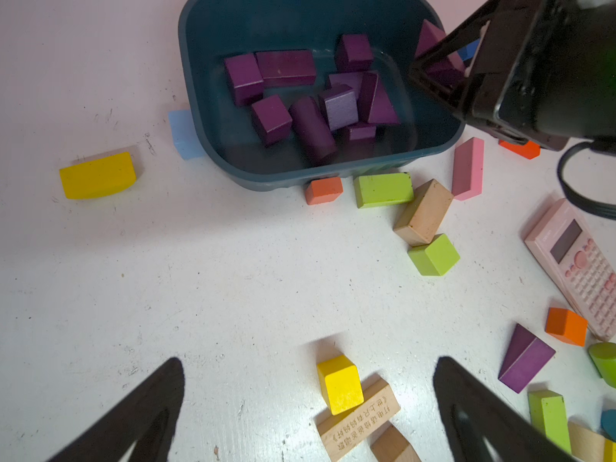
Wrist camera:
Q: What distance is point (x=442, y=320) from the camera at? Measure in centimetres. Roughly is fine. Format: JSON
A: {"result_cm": 27}
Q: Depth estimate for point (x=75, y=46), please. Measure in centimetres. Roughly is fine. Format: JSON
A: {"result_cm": 24}
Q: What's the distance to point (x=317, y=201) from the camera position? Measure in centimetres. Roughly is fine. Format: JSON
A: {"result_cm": 25}
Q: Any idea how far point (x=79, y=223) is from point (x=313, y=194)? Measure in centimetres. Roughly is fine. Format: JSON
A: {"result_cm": 20}
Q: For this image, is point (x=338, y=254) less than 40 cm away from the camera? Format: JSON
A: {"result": true}
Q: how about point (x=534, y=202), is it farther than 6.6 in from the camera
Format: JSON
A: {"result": true}
